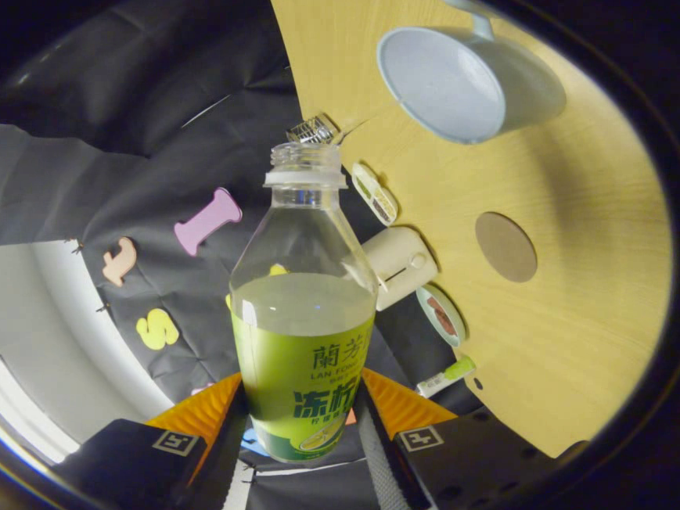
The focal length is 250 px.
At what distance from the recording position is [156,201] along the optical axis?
2.618 feet

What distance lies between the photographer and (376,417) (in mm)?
78

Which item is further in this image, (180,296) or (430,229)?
(180,296)

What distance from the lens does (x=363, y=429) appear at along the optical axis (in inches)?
3.28

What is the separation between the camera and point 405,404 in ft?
0.280

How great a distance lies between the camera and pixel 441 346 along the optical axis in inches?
30.81

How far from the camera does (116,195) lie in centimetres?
75.9

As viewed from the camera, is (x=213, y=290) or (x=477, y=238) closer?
(x=477, y=238)

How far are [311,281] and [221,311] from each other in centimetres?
92.1

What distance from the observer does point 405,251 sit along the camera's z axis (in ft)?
1.693

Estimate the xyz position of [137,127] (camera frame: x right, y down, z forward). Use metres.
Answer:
(-0.681, -0.548, 0.548)

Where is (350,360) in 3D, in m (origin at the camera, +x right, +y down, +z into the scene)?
(0.005, 0.043, 0.083)

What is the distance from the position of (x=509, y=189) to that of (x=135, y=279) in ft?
4.103

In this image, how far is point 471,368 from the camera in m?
0.622

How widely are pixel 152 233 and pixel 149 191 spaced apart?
208mm

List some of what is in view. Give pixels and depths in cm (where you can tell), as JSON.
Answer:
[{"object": "cream box", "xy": [401, 264], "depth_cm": 50.6}, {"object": "tape roll", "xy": [440, 315]}, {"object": "wooden table", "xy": [576, 357]}, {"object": "white-green tube", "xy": [446, 376], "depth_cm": 55.0}]

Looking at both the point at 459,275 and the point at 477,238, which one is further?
the point at 459,275

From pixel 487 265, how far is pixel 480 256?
2.2cm
